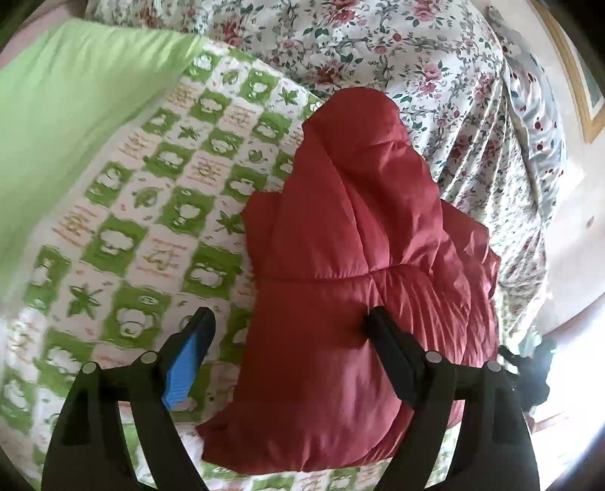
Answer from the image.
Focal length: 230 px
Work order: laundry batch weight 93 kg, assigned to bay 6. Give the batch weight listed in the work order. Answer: 93 kg
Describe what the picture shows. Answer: A red padded garment lies on a green-and-white patterned sheet beside floral bedding, with black gripper parts in the foreground.
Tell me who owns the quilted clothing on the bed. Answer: The photo can't show who owns it.
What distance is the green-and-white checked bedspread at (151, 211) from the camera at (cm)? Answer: Around 16.1 cm
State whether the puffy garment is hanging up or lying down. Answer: It is lying down on the bedding.
